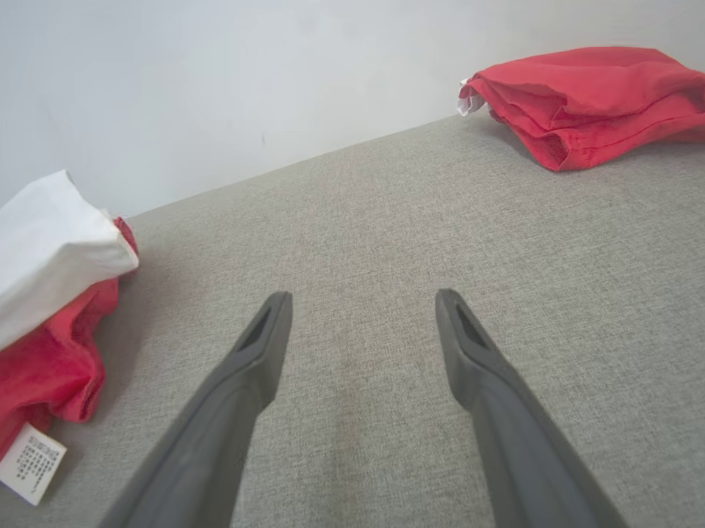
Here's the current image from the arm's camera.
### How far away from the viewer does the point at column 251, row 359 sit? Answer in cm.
I'd estimate 8.5 cm.

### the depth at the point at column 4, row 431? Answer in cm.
It's 16.4 cm away.

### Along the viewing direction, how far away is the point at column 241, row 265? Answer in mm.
249 mm.

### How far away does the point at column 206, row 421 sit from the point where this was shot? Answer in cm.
Estimated at 6.9 cm.

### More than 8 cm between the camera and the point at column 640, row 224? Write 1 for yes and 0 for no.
1

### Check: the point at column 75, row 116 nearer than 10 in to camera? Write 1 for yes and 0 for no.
0

